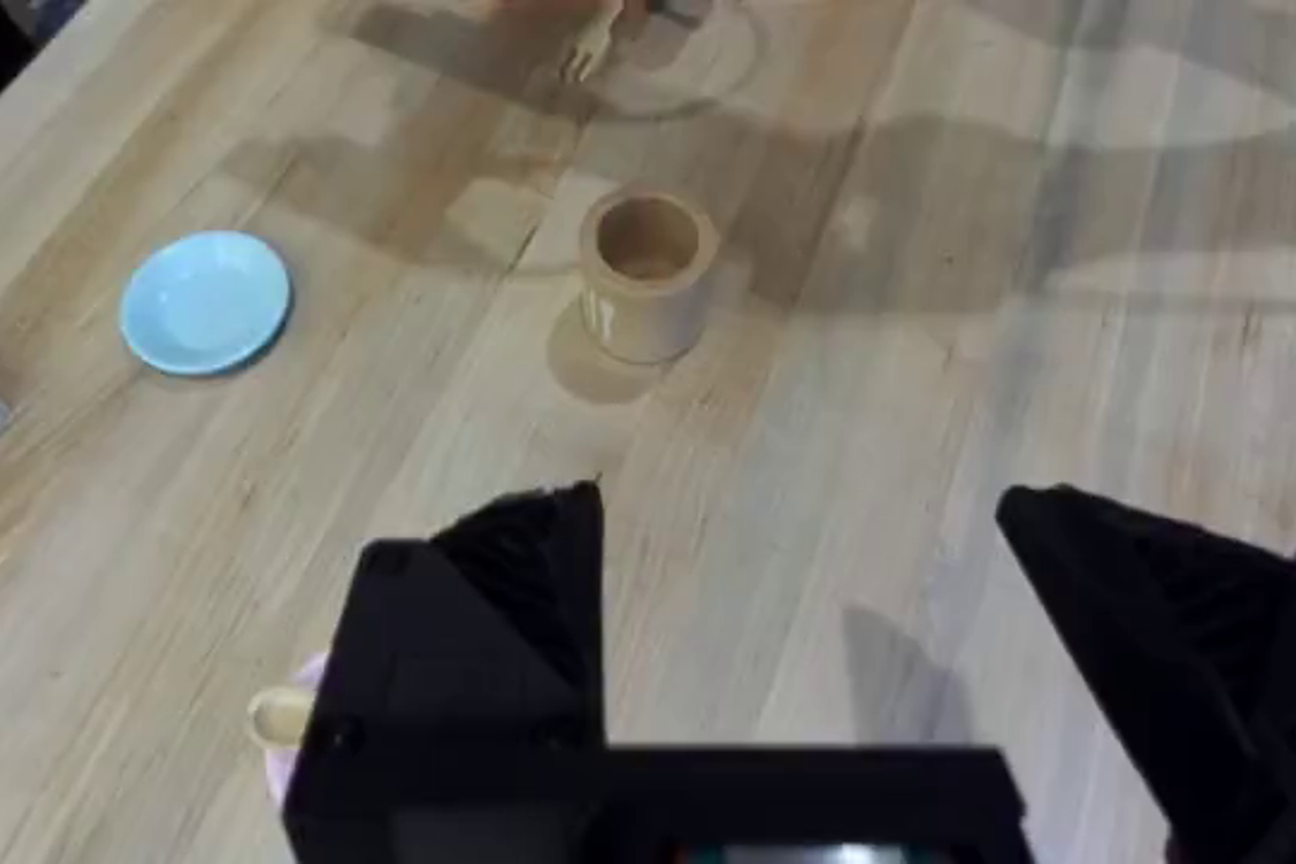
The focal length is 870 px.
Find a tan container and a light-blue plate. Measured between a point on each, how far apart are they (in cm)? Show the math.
Tan container: pixel (646, 231), depth: about 38.7 cm
Light-blue plate: pixel (210, 289), depth: about 42.5 cm
Gap across the image: about 21.1 cm
Depth gap = 42.5 - 38.7 = 3.8 cm
Total distance = sqrt(gap across the image^2 + depth gap^2) = sqrt(21.1^2 + 3.8^2) = 21.4 cm
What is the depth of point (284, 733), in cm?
32.6
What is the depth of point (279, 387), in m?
0.406
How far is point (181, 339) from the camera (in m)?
0.413
